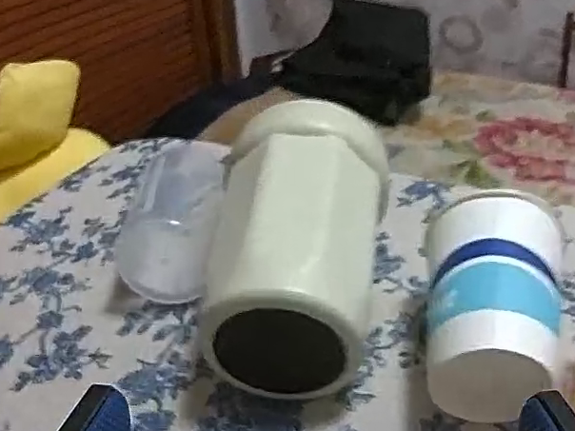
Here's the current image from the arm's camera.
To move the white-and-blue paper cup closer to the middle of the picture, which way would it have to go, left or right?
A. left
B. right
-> A
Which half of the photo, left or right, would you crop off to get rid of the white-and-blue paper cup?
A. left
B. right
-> B
